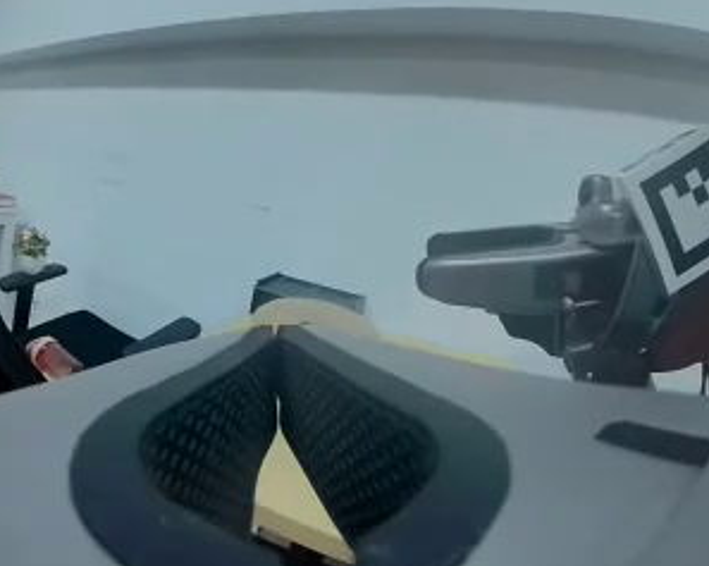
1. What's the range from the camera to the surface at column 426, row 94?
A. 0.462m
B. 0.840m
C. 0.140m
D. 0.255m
B
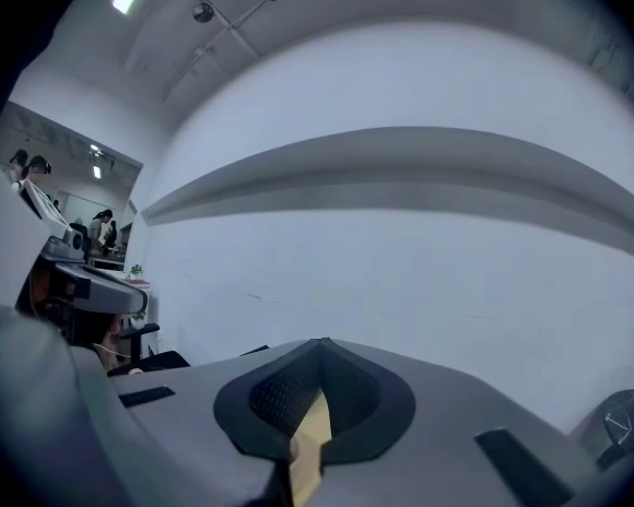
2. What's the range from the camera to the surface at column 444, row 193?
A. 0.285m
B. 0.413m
B
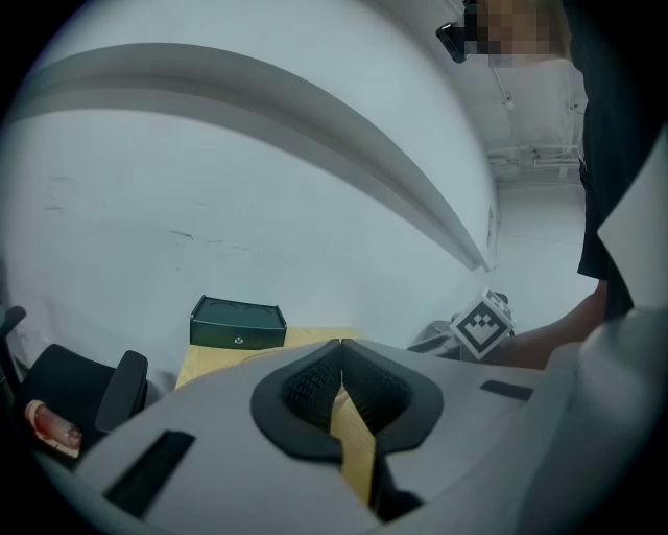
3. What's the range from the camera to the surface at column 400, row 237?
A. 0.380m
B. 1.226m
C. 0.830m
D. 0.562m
C
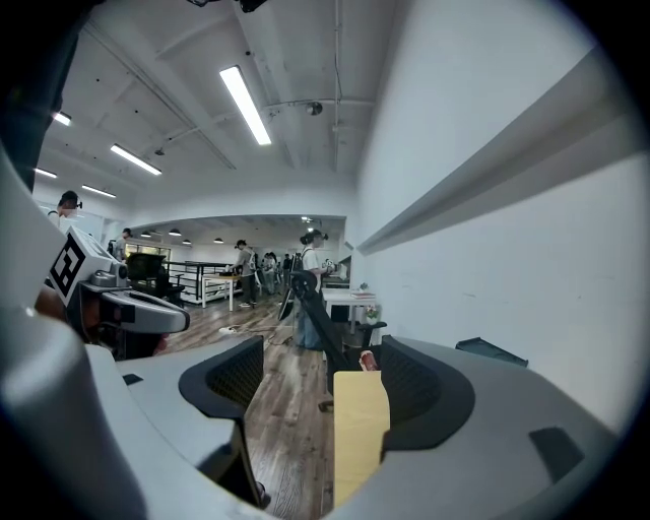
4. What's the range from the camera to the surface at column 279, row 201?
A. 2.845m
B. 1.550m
A
